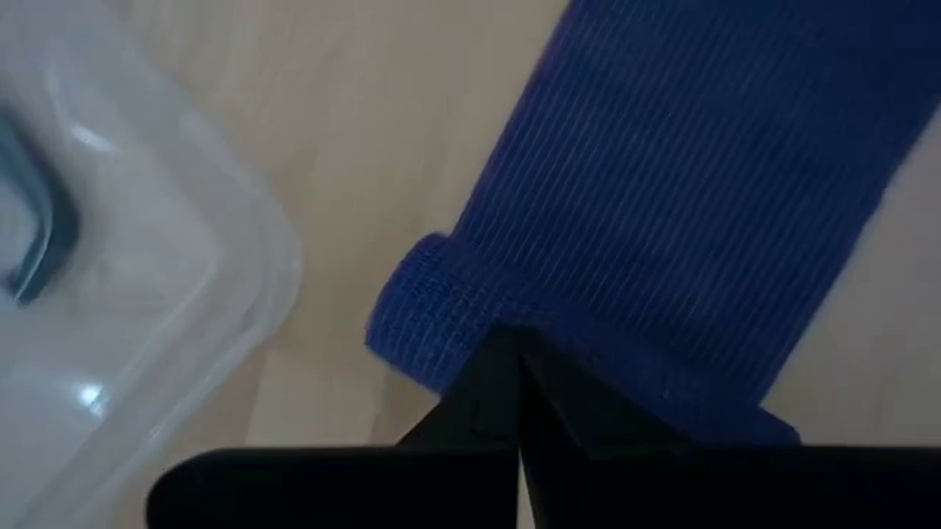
1. right shift needed to reach the roll at [427, 318]?
No.
2. Vertically, in the tool's frame, how far is it from the tool tip's line to the roll at [427, 318]?
0.005 m up.
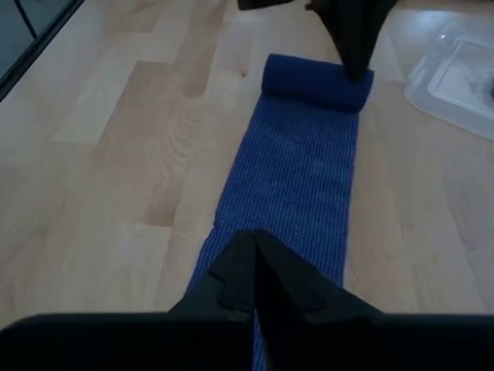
3. right shift needed to reach the roll at [347, 91]?
Yes.
4. Vertically, in the tool's frame, how far is it from the tool tip's line to the roll at [347, 91]?
0.031 m up.
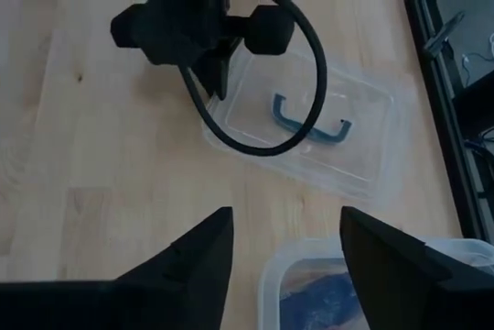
5. right shift needed to reach the bandage at [320, 298]?
Yes.
6. Vertically, in the tool's frame, how far is it from the tool tip's line to the bandage at [320, 298]?
0.196 m down.
